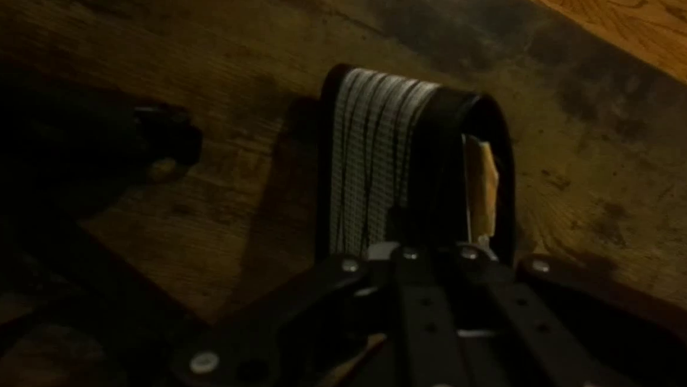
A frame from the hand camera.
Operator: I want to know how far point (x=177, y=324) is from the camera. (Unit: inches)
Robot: 9.8
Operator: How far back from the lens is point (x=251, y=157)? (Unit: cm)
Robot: 24.0
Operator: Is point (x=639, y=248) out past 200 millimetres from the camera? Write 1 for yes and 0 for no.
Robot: 1
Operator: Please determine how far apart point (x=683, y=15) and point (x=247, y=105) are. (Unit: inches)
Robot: 54.6
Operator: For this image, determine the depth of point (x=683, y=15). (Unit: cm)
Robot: 116.2
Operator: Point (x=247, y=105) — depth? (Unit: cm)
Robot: 23.4
